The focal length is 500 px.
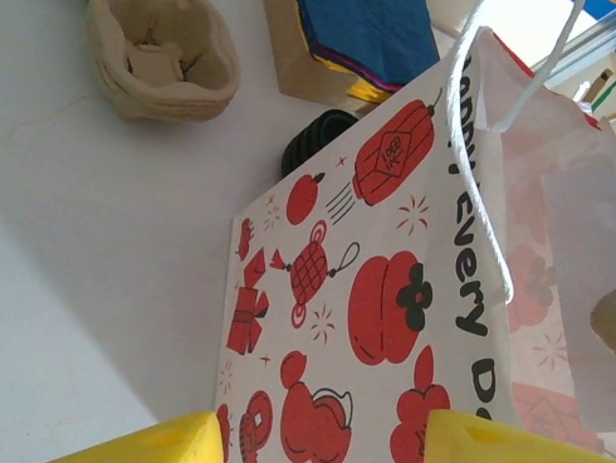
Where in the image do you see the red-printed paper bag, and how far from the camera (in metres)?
(377, 316), 0.234 metres

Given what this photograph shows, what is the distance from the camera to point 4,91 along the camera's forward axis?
35.7 centimetres

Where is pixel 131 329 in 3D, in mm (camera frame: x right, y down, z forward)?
(-125, 69, 347)

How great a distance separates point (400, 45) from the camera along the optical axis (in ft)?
1.804

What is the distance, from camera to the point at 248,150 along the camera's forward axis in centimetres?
46.5

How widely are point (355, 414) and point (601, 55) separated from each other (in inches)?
33.27

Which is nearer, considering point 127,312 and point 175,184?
point 127,312

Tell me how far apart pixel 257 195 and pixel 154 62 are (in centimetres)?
13.8

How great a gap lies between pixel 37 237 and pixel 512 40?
798mm

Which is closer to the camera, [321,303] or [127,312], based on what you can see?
[321,303]

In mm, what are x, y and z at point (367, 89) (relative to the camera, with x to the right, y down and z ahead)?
(63, -149, 528)

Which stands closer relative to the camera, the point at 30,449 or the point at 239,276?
the point at 30,449

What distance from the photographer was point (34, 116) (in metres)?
0.363

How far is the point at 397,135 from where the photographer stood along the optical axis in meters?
0.264

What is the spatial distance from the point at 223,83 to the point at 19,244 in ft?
0.614

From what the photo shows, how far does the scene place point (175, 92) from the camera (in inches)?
14.06

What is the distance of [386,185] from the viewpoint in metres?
0.258

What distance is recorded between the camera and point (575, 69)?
854 millimetres
